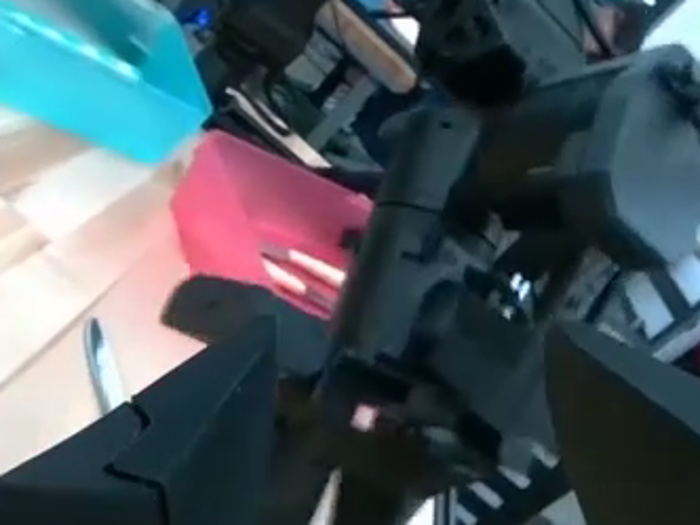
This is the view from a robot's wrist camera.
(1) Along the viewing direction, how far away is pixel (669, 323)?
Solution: 3.876 m
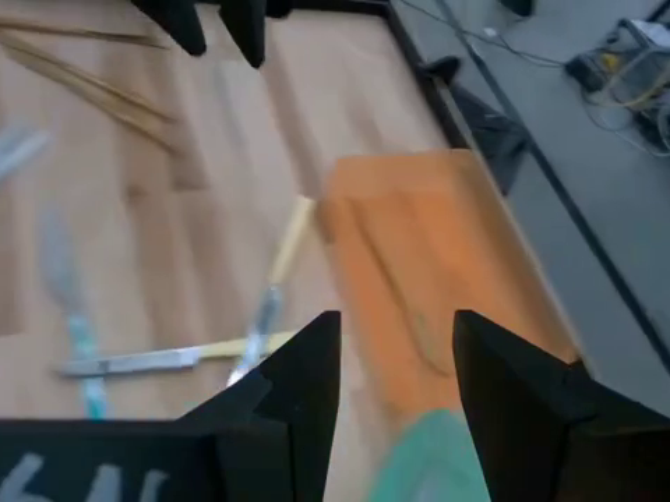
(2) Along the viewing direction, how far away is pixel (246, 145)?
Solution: 0.509 m
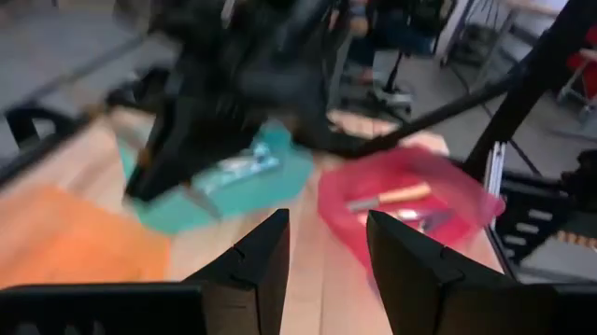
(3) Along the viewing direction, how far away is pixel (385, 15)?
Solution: 1.947 m
